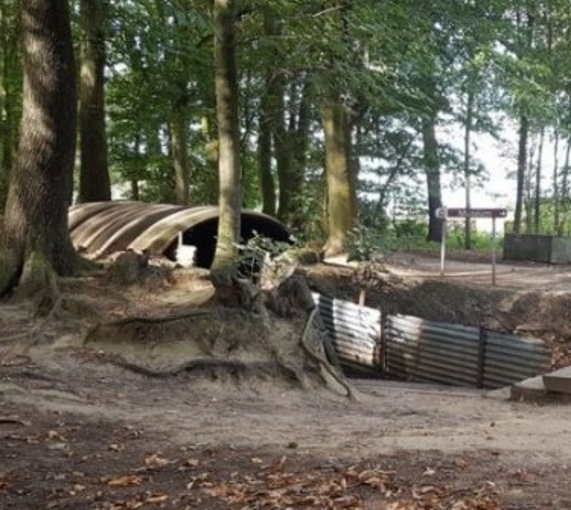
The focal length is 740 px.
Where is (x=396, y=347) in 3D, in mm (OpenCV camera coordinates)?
(1882, 1571, 12408)

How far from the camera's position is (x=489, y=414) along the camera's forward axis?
7.94 metres

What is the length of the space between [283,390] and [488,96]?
31.7 feet

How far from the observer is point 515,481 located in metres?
4.17

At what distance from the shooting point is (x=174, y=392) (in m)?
7.80

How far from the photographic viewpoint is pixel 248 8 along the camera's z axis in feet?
37.6

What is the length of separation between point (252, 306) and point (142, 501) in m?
5.50

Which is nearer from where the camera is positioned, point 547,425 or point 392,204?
point 547,425

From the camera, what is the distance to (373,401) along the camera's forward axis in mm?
8908

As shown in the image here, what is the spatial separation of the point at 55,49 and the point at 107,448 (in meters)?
6.28

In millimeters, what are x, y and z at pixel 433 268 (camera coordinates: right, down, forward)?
(3363, 310, 16714)

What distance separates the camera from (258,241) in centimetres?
1176

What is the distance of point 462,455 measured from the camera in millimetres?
4887

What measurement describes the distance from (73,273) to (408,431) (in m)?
5.59

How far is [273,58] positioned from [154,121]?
795 cm

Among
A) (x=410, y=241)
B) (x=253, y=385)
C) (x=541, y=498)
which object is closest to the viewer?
(x=541, y=498)

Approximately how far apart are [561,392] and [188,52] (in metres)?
10.7

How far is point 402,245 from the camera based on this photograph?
2227 centimetres

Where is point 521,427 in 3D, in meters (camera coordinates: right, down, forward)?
(2.25, 1.64, 6.86)

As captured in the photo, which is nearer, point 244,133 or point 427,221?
point 244,133

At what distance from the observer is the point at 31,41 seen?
9.78m

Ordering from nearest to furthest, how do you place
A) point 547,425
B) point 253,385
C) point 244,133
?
1. point 547,425
2. point 253,385
3. point 244,133
